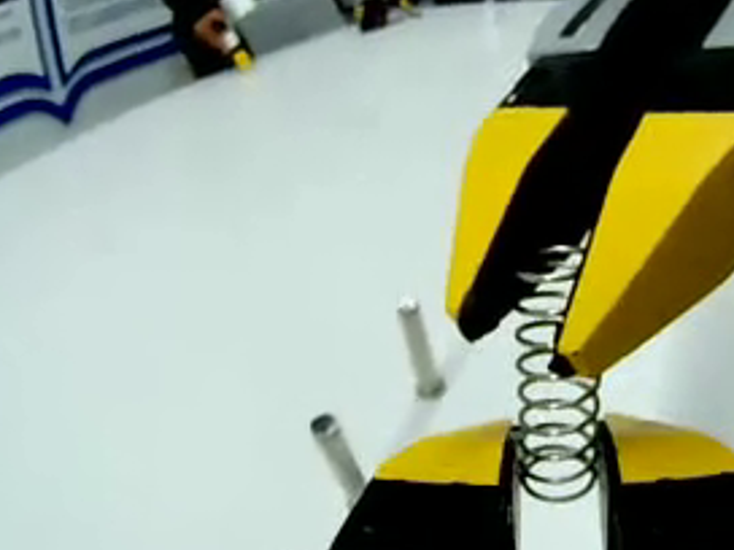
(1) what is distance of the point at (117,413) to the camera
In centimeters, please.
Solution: 33.9 centimeters.
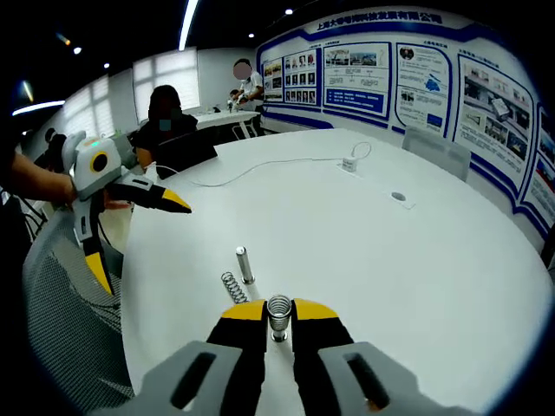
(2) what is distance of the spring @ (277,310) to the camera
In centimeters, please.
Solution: 11.3 centimeters.
